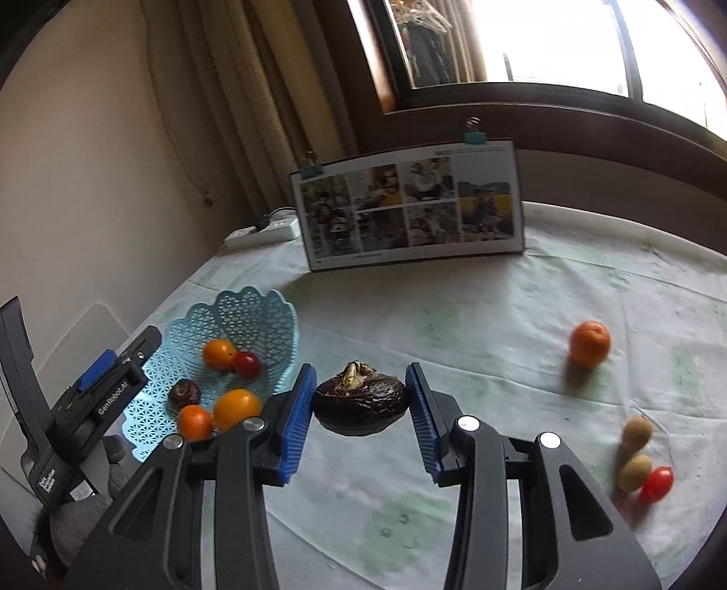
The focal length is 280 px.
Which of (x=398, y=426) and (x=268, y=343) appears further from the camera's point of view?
(x=268, y=343)

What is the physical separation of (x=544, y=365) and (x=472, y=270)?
0.487 ft

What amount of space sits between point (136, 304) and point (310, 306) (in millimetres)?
682

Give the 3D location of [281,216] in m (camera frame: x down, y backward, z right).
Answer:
(-0.179, -0.568, -0.171)

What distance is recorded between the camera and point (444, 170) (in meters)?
0.297

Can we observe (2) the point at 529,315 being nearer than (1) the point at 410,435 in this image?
No

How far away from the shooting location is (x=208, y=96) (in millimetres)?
610

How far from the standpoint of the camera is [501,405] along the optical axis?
180 millimetres

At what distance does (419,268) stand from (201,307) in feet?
0.895

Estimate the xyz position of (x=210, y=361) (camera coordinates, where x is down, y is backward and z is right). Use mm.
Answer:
(66, -264, -161)

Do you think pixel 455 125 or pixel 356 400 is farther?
pixel 455 125

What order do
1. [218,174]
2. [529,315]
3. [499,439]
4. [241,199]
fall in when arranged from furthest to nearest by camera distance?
[241,199]
[218,174]
[529,315]
[499,439]

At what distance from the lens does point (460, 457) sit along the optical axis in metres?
0.064

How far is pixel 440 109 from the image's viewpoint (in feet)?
1.847

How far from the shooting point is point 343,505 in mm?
153

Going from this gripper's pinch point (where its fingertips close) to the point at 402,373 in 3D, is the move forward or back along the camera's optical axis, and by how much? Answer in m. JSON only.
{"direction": "forward", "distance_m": 0.100}

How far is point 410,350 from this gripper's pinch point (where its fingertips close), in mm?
125

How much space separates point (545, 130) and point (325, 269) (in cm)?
59.2

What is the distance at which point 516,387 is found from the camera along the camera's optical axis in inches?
7.32

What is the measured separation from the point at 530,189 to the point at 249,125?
80.2 cm

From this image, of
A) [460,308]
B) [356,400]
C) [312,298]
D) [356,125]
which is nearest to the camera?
[356,400]

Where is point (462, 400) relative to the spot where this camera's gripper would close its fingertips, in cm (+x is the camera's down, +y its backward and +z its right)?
(4.0, -6.5, 7.7)

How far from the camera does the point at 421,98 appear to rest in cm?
65.4

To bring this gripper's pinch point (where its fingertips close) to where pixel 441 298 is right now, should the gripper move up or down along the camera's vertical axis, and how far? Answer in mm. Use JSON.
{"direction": "up", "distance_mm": 38}

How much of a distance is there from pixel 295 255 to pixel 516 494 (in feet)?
1.443

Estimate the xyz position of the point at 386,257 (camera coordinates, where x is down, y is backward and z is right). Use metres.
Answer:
(-0.055, -0.360, 0.033)

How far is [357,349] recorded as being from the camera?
26.5 cm
